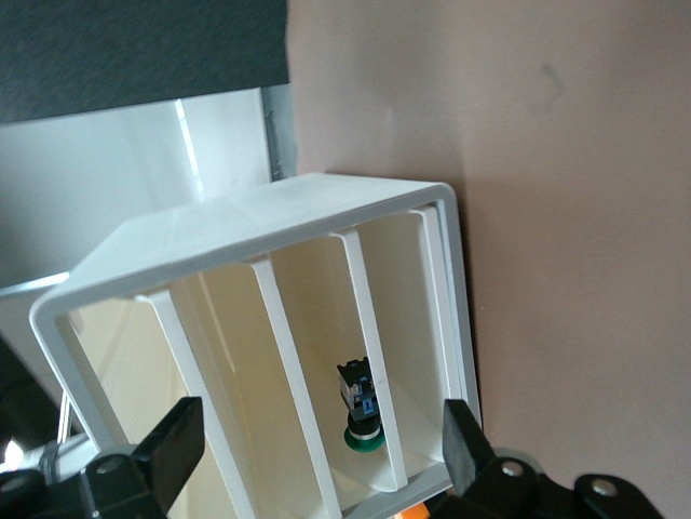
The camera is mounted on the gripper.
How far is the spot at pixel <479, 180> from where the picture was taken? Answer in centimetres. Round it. Maybe 30 centimetres.
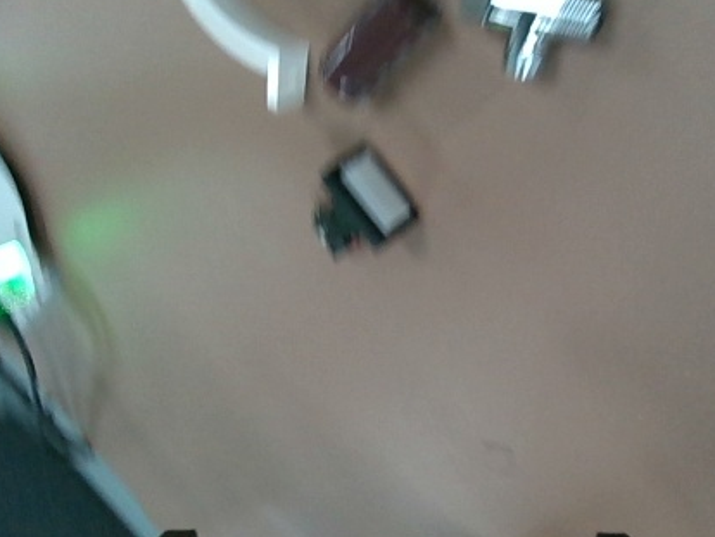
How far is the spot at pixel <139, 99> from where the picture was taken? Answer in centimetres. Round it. Maybe 46 centimetres.
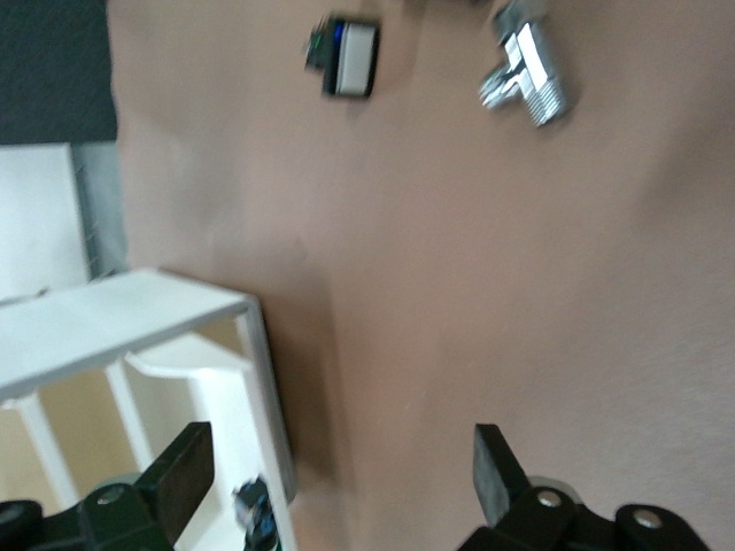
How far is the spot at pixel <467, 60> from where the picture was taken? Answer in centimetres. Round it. Maybe 26 centimetres.
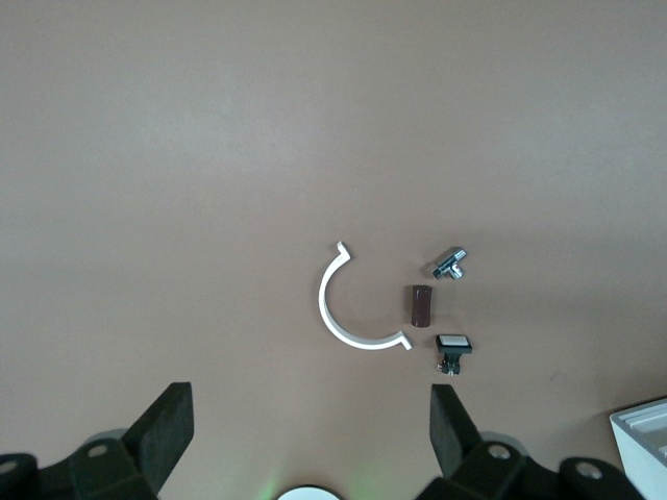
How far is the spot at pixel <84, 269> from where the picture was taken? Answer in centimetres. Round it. Maybe 66 centimetres.
